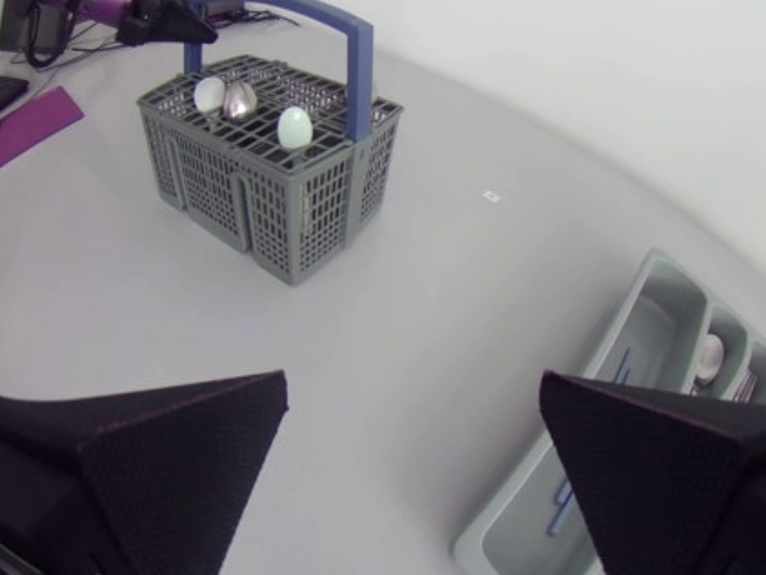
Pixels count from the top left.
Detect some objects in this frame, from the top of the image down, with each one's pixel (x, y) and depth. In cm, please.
- spoon: [208, 95], 28.2 cm
- spoon: [241, 100], 28.8 cm
- spoon: [295, 126], 26.0 cm
- spoon: [710, 359], 34.7 cm

